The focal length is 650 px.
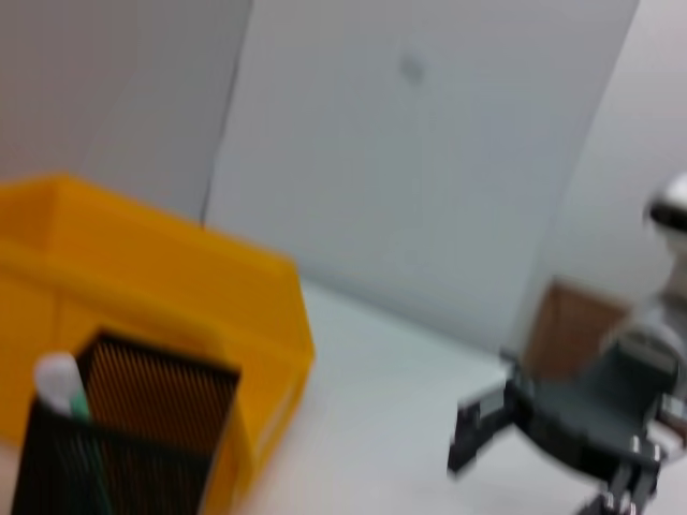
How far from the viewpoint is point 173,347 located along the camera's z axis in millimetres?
311

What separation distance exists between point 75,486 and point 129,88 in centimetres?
43.5

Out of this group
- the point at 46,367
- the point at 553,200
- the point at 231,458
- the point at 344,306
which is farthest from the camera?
the point at 553,200

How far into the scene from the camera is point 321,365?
20.97 inches

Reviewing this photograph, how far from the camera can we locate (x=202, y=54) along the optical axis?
0.714m

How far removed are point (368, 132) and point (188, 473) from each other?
56.1cm

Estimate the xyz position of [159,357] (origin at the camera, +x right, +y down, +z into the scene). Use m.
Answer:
(-0.078, 0.043, 0.291)

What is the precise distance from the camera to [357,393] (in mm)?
509

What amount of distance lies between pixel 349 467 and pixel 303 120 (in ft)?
1.508

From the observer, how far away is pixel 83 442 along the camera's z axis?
25.1 centimetres

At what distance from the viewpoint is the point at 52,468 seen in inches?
10.07

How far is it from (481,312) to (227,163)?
35.5cm

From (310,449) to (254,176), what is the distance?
445 millimetres

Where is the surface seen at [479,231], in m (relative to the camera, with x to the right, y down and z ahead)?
(0.166, -0.034, 0.759)

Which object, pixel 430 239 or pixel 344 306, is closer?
pixel 344 306

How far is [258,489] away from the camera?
382mm

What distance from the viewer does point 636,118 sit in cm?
160.5

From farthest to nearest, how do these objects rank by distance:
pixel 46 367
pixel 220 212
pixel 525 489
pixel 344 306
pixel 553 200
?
pixel 220 212, pixel 553 200, pixel 344 306, pixel 525 489, pixel 46 367

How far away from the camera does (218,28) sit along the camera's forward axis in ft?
2.380

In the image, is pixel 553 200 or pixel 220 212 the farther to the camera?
pixel 220 212

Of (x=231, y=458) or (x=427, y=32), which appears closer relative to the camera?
(x=231, y=458)

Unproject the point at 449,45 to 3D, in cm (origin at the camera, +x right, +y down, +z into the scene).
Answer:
(12.2, -23.3, 71.0)

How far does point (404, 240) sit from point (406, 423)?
32.7cm
